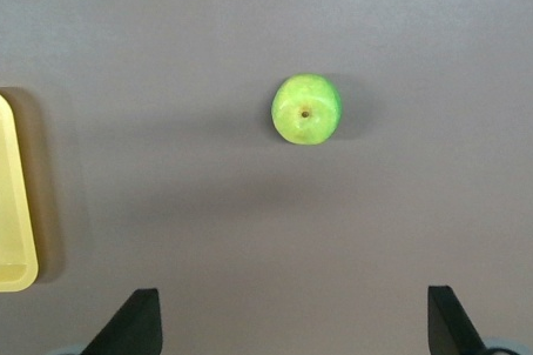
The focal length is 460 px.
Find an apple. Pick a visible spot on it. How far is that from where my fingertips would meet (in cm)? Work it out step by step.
Where the fingertips would meet: pixel (294, 295), depth ≈ 16.4 cm
Apple: pixel (307, 105), depth ≈ 49.5 cm
Forward = object depth - fingertip depth = 49.5 - 16.4 = 33.1 cm
Right of the fingertips ≈ -0.8 cm
Down from the fingertips ≈ -8.7 cm
Distance = √(forward² + right² + down²) = √(33.1² + (-0.8)² + (-8.7)²) = 34.2 cm
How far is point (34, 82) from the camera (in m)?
0.56
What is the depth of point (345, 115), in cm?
56.0
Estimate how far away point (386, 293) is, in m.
0.60
